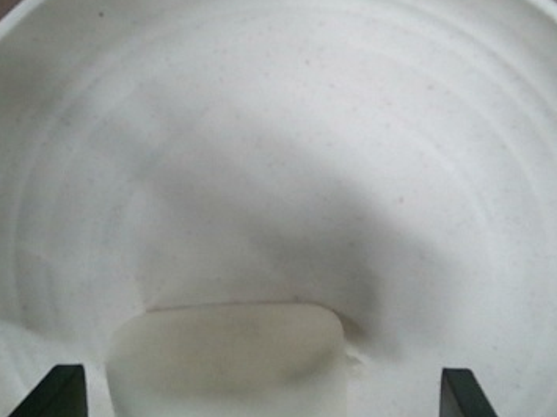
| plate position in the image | (311,90) |
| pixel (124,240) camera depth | 17.2 centimeters. |
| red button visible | Nope. |
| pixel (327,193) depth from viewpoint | 16.5 centimeters. |
